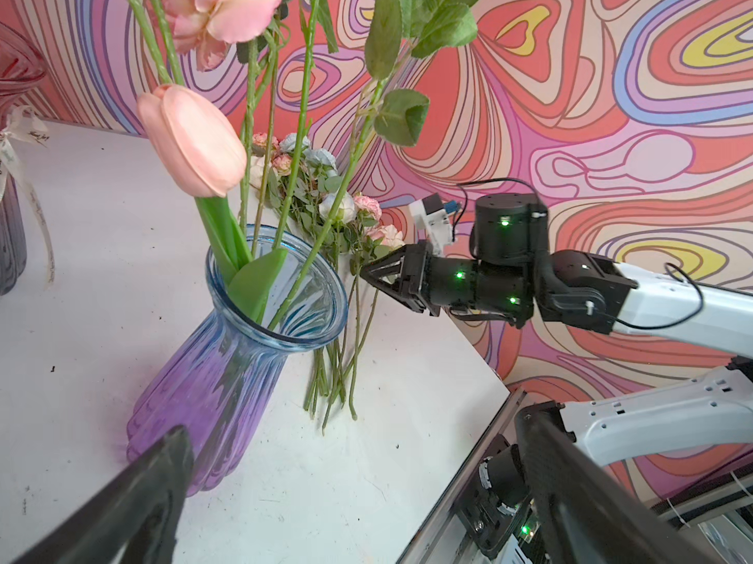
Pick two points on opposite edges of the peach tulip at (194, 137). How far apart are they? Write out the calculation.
True size ≈ 3.2 cm
Endpoints: (160, 158), (226, 118)
Size in the image = sqrt((226 - 160)^2 + (158 - 118)^2) = 77 px
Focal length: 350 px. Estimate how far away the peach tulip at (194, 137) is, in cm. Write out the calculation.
Distance from the camera = focal length * true size / size in the image = 350 * 3.2 / 77 = 14.5 cm
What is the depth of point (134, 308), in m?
0.395
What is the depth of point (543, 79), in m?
0.727
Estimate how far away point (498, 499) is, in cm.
48.4
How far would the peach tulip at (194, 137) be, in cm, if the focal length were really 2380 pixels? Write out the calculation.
Distance from the camera = focal length * true size / size in the image = 2380 * 3.2 / 77 = 98.9 cm
